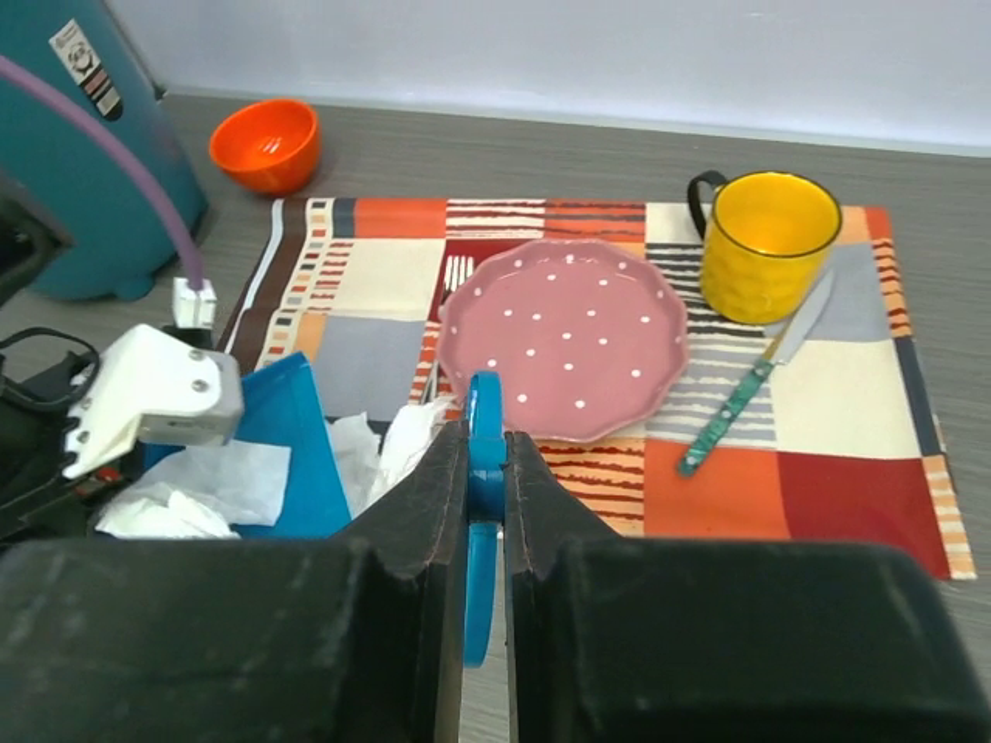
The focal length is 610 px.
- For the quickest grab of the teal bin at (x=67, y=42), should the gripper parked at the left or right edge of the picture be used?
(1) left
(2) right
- 1
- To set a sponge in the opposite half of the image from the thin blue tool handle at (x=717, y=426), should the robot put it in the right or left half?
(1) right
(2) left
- 2
